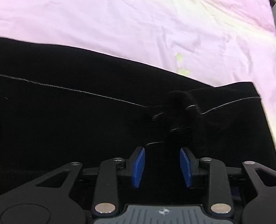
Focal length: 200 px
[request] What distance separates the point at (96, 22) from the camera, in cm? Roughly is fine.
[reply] ~33 centimeters.
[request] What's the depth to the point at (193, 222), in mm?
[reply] ~54 millimeters.
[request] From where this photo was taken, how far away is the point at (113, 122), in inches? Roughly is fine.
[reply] ~9 inches.
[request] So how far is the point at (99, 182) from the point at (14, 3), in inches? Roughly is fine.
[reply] ~16 inches.
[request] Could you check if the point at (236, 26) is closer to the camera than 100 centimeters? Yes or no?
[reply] Yes.
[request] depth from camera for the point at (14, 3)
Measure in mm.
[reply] ~287 millimeters.
